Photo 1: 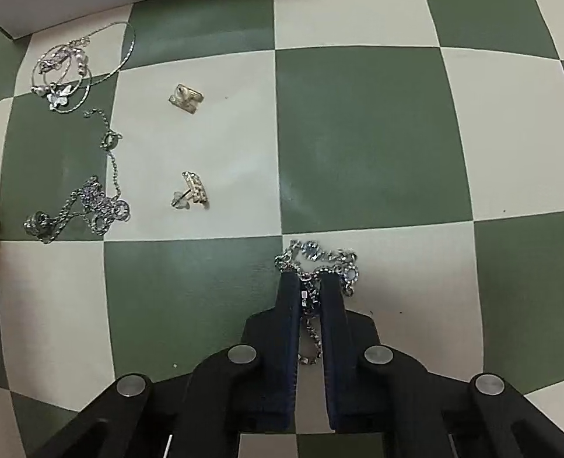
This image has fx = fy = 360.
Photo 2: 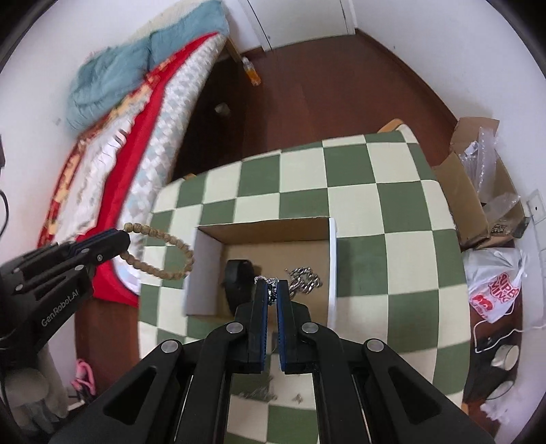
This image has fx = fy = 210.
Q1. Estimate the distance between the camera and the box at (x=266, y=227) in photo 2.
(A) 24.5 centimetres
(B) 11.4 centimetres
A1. (A) 24.5 centimetres

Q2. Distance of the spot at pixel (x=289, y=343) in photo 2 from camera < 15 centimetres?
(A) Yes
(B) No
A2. (A) Yes

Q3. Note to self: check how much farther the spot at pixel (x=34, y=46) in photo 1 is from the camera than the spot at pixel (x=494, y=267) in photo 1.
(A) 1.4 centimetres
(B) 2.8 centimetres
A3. (B) 2.8 centimetres

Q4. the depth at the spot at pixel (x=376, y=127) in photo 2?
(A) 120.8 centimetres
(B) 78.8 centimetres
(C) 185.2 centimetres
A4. (B) 78.8 centimetres

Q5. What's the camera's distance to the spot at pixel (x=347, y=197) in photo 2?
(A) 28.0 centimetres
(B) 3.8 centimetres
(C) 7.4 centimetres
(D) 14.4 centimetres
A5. (A) 28.0 centimetres

